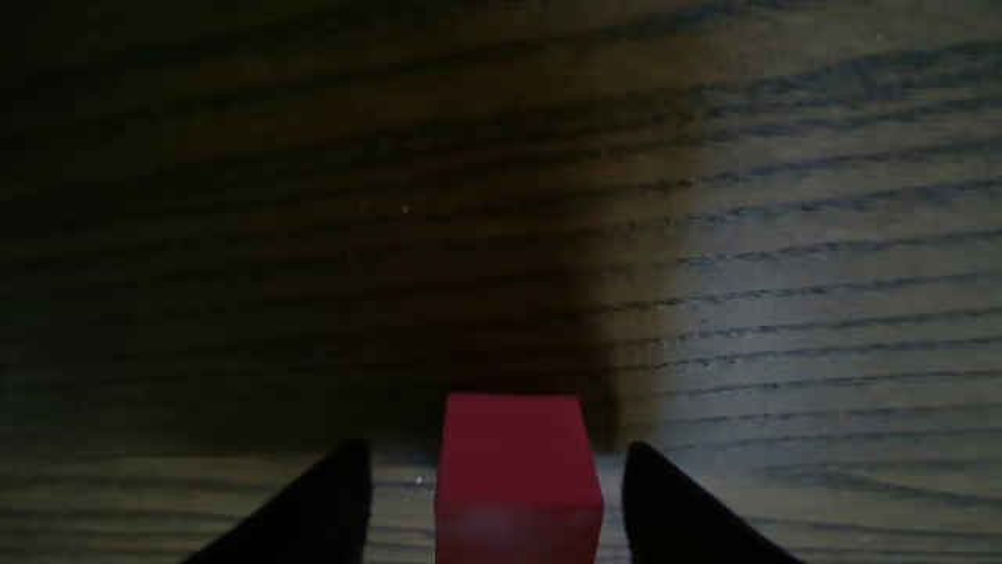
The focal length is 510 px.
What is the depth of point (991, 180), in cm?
8.1
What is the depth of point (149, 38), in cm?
7.4
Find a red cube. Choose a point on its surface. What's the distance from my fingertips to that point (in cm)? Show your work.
Where the fingertips would meet: at (491, 471), depth ≈ 9.6 cm
Red cube: at (520, 494), depth ≈ 7.3 cm
Forward = object depth − fingertip depth = 7.3 − 9.6 = -2.3 cm
Right of the fingertips ≈ 0.4 cm
Down from the fingertips ≈ -0.5 cm
Straight-line distance = √(forward² + right² + down²) = √((-2.3)² + 0.4² + (-0.5)²) = 2.4 cm
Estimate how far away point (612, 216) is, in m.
0.08
